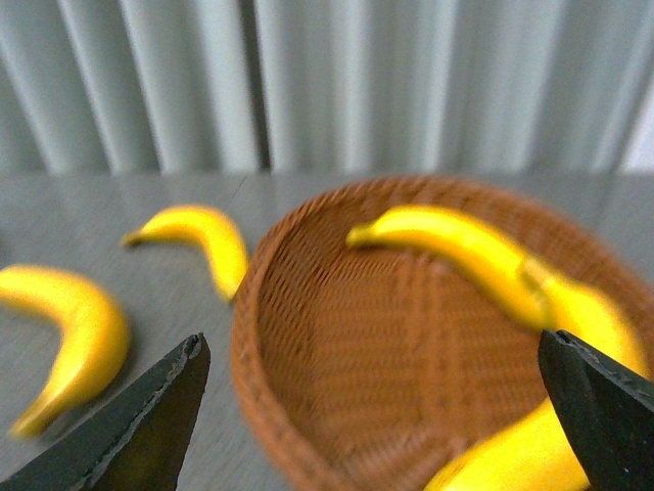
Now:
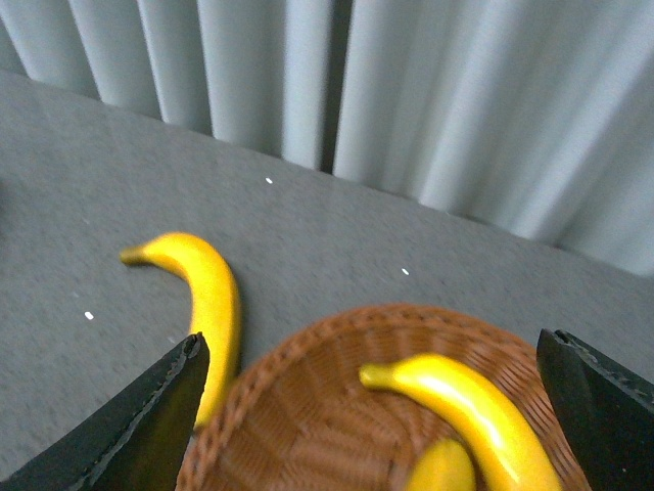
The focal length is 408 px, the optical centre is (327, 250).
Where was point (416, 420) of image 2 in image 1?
[401, 259]
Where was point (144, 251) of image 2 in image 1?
[143, 229]
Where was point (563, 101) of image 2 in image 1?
[420, 58]
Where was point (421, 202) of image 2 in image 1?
[349, 166]
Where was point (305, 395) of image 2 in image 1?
[314, 260]
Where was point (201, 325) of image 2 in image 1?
[216, 244]
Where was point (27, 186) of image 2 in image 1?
[8, 229]
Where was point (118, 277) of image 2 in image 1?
[124, 257]
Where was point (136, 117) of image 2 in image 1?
[89, 170]
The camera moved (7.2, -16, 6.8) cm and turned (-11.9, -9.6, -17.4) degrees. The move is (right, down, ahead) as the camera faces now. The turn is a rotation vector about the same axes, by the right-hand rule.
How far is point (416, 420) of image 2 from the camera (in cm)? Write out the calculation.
Match in image 1: (401, 259)
Lens distortion: small
With the camera's turn undone = (401, 259) rotated by (11.9, 9.6, 17.4) degrees = (482, 207)
Disparity in y = 207 - 420 = -213 px
Pixels from centre = 207 - 250 = -43 px
Depth = (focal length * move down - pixels from centre * move ahead) / disparity = (408 * (-16) - (-43) * 6.8) / (-213) = (-6528 - (-292.4)) / (-213) = -6235.6 / (-213) = 29.3 cm
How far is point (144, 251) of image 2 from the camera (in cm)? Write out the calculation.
Match in image 1: (143, 229)
Lens distortion: small
With the camera's turn undone = (143, 229) rotated by (11.9, 9.6, 17.4) degrees = (240, 103)
Disparity in y = 103 - 251 = -148 px
Pixels from centre = 103 - 250 = -147 px
Depth = (focal length * move down - pixels from centre * move ahead) / disparity = (408 * (-16) - (-147) * 6.8) / (-148) = (-6528 - (-999.6)) / (-148) = -5528.4 / (-148) = 37.4 cm
